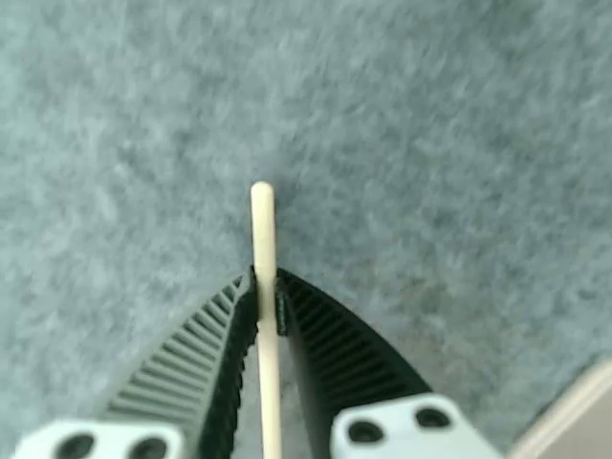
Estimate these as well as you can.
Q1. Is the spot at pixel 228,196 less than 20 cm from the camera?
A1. yes

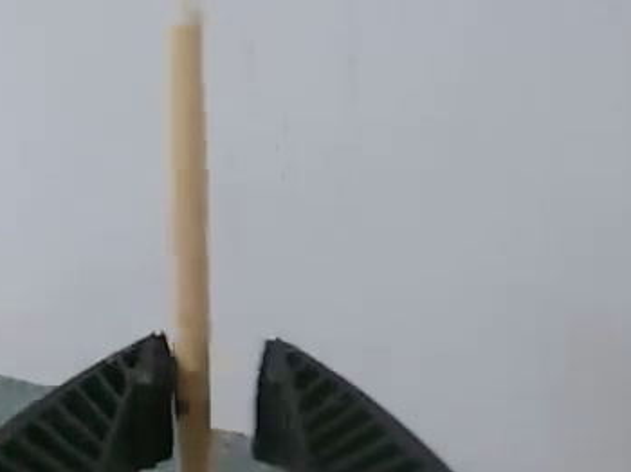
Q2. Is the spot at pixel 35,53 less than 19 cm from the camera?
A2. no

